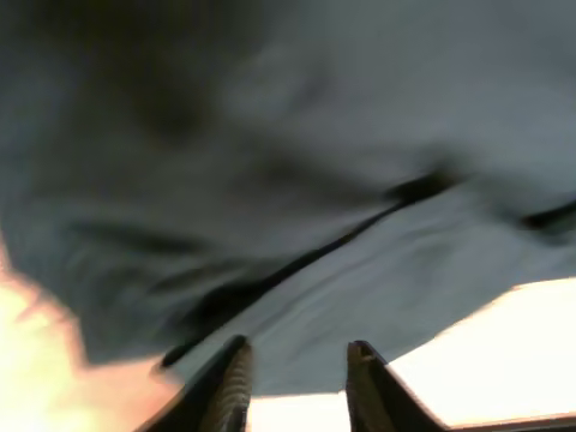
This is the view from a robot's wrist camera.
Operator: Can you tell me whether the spot at pixel column 262, row 353 or the black cloth near column 336, row 180 is closer to the camera?
Robot: black cloth near column 336, row 180
Operator: Work out how far the spot at pixel column 502, row 41 is from the camera's viewpoint. (Unit: centimeters) No need to be exact. Digits only.
Robot: 14
Operator: What is the depth value of the spot at pixel column 185, row 201? (Unit: centimeters) No need to be exact. Digits only.
Robot: 17
Operator: Compare the depth of the spot at pixel column 130, row 202 and the spot at pixel column 127, row 349. Which is farther?
Robot: spot at pixel column 127, row 349
